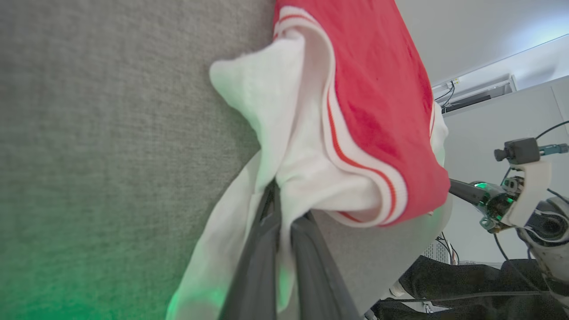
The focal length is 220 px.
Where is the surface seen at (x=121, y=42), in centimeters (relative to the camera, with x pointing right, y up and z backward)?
(-5.2, 3.6, -6.9)

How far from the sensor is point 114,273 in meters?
0.067

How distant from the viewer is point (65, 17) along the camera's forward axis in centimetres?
6.1

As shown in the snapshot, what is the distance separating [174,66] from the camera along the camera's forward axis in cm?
7.9

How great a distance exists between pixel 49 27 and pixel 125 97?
26 mm

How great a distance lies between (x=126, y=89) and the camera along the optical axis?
0.070 metres

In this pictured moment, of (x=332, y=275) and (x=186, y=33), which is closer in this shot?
(x=332, y=275)

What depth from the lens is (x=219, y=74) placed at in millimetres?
87

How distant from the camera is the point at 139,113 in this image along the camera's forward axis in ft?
0.236

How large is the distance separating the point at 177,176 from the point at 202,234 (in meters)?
0.024

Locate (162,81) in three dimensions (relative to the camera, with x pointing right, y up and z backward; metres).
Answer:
(-0.042, 0.025, -0.076)

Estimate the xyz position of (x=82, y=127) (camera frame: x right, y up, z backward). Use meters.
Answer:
(-0.059, 0.008, -0.063)

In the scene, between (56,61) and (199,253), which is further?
(199,253)

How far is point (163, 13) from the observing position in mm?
78

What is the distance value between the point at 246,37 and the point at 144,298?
0.357ft

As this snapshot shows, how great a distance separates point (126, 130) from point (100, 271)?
44 millimetres

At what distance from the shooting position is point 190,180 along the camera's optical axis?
0.268 ft

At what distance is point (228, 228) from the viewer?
0.084m

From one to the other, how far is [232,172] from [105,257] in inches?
1.93

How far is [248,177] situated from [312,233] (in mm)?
37
